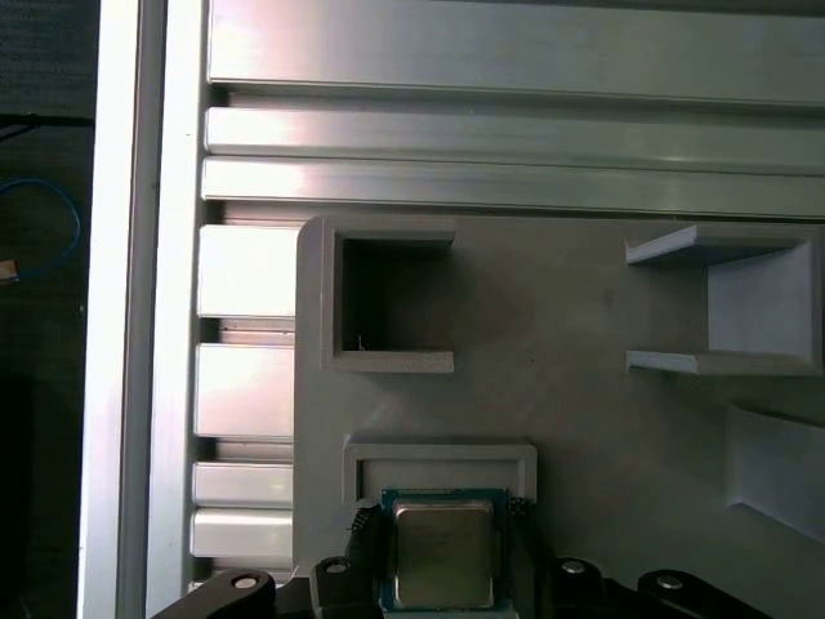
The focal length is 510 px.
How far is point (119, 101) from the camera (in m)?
0.171
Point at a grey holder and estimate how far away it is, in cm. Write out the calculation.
Position in the image: (763, 270)
Edges: (724, 226), (724, 374)
Size in pixels = 374 − 226 = 148 px
Real size ≈ 3.8 cm
Distance from the camera = focal length × real size / size in pixels = 510 × 3.8 / 148 = 13.1 cm
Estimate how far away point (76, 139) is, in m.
1.032
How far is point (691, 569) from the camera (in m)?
0.166
